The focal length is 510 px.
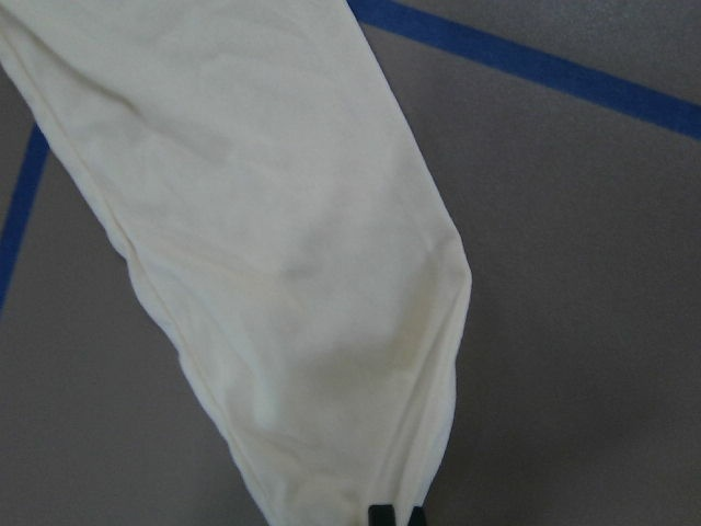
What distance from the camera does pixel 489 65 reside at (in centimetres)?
17.2

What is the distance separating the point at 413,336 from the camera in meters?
0.180

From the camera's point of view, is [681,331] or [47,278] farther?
[47,278]

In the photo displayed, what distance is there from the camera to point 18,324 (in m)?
0.206

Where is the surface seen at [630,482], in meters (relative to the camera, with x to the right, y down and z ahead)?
(0.095, 0.076, 0.172)

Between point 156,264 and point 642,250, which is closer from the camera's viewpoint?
point 642,250

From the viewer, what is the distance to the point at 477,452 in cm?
18.0

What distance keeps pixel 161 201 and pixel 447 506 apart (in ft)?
0.508

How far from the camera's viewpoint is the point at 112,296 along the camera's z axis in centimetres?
19.9

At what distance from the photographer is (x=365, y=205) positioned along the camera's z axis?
0.181 m

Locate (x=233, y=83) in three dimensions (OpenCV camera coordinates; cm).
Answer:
(-4.3, -6.5, 18.6)

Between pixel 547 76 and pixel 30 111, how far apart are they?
19.5 cm

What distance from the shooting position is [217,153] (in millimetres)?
188

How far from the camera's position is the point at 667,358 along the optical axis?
0.168m

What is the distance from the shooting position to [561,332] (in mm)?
173

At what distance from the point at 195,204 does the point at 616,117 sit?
150 millimetres

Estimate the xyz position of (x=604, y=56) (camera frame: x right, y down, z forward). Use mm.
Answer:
(83, -67, 166)

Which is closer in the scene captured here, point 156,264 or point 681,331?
point 681,331

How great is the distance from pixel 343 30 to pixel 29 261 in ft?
0.502

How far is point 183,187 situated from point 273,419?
0.093 m

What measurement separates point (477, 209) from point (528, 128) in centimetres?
3.2
